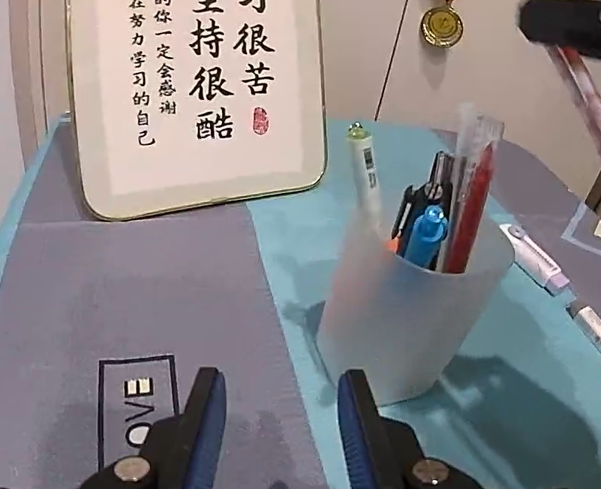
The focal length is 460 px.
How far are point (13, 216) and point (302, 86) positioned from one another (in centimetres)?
23.6

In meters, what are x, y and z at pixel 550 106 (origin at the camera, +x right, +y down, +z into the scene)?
(0.451, -0.253, 0.717)

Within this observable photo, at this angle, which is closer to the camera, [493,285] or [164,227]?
[493,285]

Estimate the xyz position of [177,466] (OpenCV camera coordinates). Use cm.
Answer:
(-2.3, 4.2, 7.8)

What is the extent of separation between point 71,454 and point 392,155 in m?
0.386

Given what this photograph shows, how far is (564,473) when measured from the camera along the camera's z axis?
0.662ft

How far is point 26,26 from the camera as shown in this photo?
502mm

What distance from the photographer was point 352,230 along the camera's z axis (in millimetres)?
197

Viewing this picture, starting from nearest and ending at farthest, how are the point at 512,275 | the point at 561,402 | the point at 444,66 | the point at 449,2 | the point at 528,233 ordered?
1. the point at 561,402
2. the point at 512,275
3. the point at 528,233
4. the point at 449,2
5. the point at 444,66

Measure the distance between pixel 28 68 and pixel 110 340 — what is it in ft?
1.714

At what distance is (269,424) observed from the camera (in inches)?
8.08

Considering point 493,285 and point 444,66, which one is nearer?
point 493,285

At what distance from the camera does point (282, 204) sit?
34.7cm

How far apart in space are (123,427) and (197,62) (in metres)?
0.237

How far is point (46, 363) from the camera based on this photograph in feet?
0.659

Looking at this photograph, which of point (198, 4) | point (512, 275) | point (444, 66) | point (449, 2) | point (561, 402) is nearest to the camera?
point (561, 402)

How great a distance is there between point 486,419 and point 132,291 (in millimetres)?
214

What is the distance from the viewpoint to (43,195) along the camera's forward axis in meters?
0.300

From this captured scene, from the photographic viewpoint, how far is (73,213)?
292mm

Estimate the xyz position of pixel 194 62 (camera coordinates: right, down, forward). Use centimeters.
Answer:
(-7.2, -12.6, 29.5)

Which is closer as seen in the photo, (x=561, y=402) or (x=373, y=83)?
(x=561, y=402)

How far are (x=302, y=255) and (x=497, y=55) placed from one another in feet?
1.838

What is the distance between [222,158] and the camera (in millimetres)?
322
